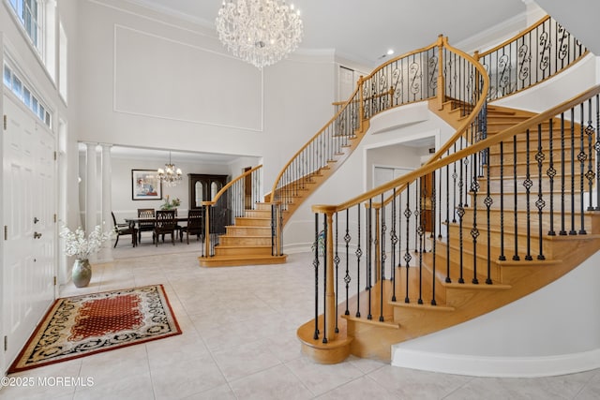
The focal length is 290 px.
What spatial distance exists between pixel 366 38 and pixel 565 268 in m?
7.07

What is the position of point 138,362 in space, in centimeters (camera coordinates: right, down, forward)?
(-124, 124, 223)

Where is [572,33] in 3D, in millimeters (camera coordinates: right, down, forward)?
(1934, -1185, 2072)

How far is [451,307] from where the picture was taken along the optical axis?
2045 mm

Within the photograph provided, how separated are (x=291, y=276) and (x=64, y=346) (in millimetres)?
2856

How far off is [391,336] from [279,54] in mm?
4370

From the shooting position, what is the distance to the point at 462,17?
6453 millimetres

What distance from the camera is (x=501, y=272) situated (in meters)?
2.02

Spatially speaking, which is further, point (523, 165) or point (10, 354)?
point (523, 165)

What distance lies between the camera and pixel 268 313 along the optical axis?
3.17 m

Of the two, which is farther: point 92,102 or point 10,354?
point 92,102

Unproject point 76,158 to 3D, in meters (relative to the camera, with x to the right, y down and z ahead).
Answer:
(-3.80, -0.70, 4.95)

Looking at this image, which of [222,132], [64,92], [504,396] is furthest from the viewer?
[222,132]

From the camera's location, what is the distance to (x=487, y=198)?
208cm

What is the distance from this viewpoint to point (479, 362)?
206 centimetres

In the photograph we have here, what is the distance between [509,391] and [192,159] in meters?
10.4

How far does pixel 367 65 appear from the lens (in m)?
8.58

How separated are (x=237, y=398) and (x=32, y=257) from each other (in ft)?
7.64

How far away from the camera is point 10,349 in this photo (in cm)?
218

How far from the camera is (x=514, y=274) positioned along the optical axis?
1.98 meters

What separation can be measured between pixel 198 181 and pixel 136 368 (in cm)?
925

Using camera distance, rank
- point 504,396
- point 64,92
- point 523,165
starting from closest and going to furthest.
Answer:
point 504,396 < point 523,165 < point 64,92
